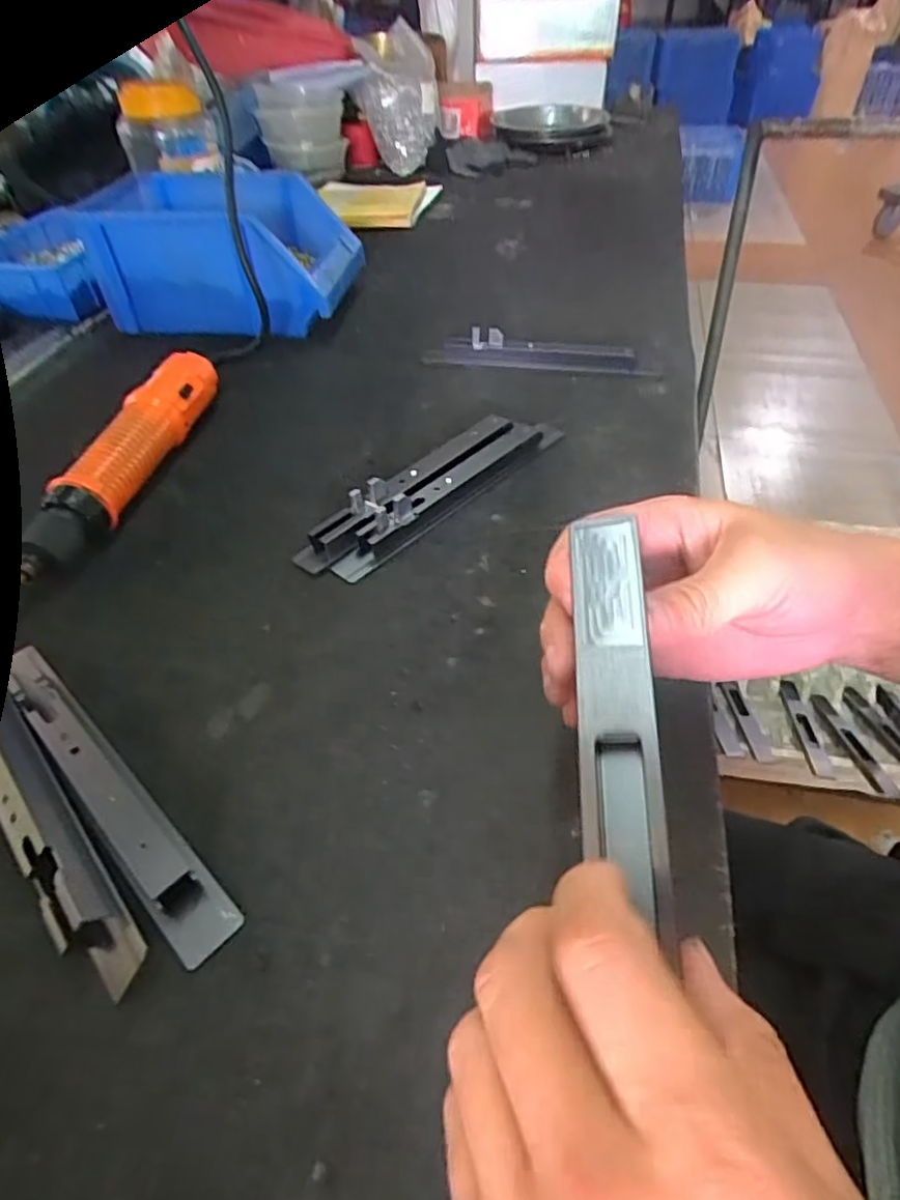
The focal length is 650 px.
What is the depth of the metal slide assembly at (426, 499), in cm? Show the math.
Opposite edges: (303, 572), (517, 422)
Actual size ≈ 18.4 cm
Apparent size = √((517 − 303)² + (572 − 422)²) = 261 px
Distance from the camera = focal length × actual size ÷ apparent size = 650 × 18.4 ÷ 261 = 45.8 cm
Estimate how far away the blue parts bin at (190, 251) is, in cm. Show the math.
Opposite edges: (86, 253), (365, 253)
Actual size ≈ 28.6 cm
Apparent size = 365 − 86 = 279 px
Distance from the camera = focal length × actual size ÷ apparent size = 650 × 28.6 ÷ 279 = 66.6 cm
